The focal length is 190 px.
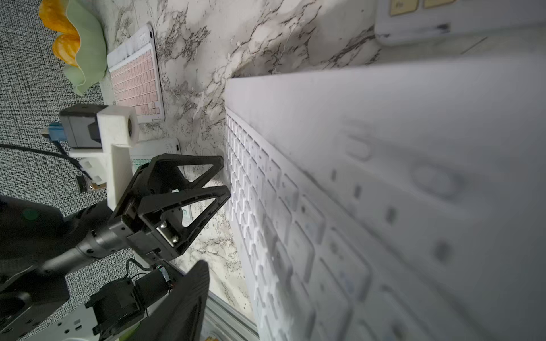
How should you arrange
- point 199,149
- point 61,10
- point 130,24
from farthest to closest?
point 61,10, point 130,24, point 199,149

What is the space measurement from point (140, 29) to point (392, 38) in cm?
39.6

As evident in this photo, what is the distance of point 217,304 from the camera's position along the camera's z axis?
0.350 meters

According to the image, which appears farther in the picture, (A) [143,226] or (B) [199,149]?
(B) [199,149]

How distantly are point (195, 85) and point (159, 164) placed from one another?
0.119 metres

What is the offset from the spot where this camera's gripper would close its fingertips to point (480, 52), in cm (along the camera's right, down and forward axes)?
(11.5, -10.7, 0.7)

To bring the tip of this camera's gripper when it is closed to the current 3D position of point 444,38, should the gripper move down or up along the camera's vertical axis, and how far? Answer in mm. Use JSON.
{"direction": "up", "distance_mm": 120}

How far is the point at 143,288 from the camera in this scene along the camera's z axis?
0.427m

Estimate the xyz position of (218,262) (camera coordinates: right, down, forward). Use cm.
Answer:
(-8.0, 15.2, 32.1)

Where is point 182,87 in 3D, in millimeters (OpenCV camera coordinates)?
(-129, -113, 295)

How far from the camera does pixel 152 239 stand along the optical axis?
0.178 m

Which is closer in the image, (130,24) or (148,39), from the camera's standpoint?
(148,39)

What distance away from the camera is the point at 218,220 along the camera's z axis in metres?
0.297

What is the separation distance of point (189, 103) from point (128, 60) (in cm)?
22.7

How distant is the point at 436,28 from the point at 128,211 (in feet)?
0.865

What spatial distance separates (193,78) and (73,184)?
61.5 centimetres

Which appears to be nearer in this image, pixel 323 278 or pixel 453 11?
pixel 323 278

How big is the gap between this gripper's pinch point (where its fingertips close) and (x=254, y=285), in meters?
0.049

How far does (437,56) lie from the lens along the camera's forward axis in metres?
0.113

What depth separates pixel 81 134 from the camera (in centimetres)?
15.5

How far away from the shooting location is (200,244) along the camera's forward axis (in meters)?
0.350

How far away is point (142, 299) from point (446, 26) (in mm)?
596

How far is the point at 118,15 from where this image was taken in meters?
0.398

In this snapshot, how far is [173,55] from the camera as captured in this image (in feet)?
0.970

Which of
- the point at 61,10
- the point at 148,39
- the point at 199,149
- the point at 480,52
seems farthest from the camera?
the point at 61,10

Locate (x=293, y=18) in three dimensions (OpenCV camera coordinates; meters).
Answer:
(0.024, -0.119, 0.165)

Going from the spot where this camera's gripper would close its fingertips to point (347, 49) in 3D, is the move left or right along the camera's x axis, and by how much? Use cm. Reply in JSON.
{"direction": "right", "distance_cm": 6.1}
